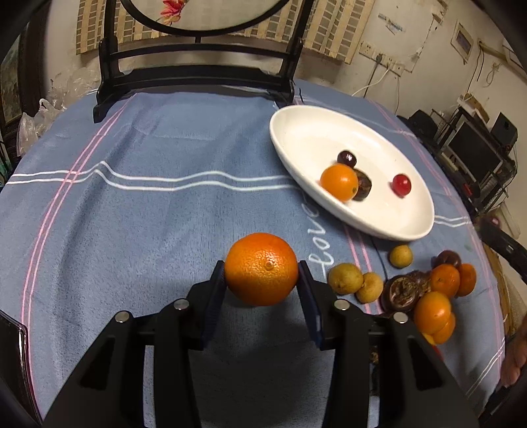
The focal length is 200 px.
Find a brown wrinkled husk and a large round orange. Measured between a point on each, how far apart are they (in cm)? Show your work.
Brown wrinkled husk: pixel (400, 293), depth ≈ 13.5 cm
Large round orange: pixel (262, 268), depth ≈ 10.0 cm
Difference across the image ≈ 12.5 cm
Depth difference = 13.5 - 10.0 = 3.5 cm
Distance = √(difference across the image² + depth difference²) = √(12.5² + 3.5²) = 13.0 cm
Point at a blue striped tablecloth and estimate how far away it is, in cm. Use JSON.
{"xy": [148, 214], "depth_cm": 15.3}
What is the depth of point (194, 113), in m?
0.268
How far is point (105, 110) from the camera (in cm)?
23.9
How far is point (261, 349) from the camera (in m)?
0.113
